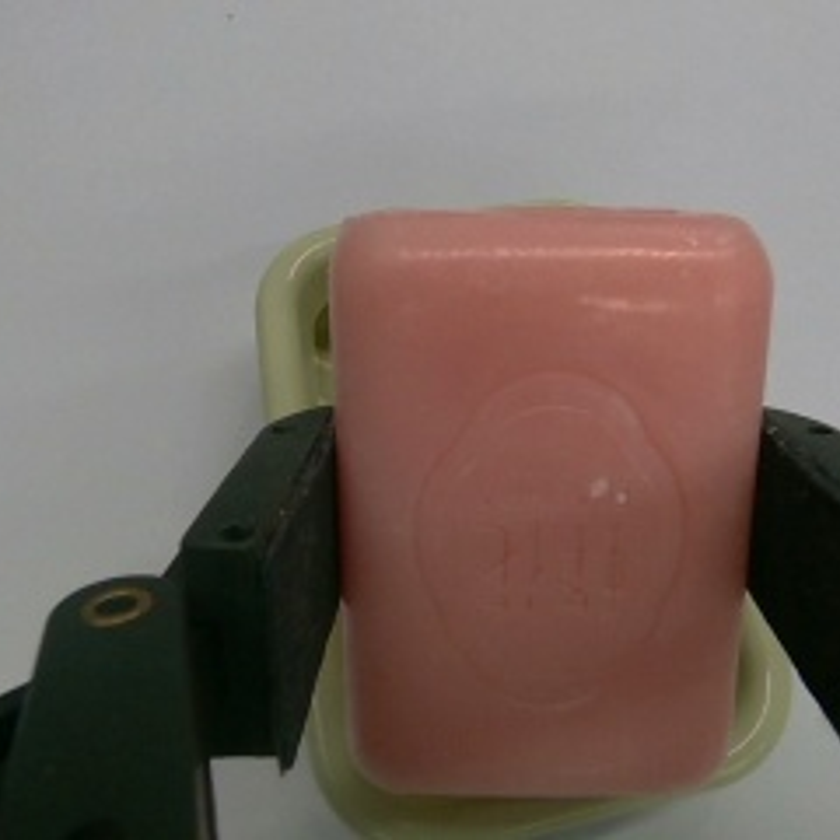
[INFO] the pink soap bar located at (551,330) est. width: 4.8 centimetres
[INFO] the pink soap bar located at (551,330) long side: 7.0 centimetres
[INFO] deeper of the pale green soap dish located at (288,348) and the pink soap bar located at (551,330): The pale green soap dish
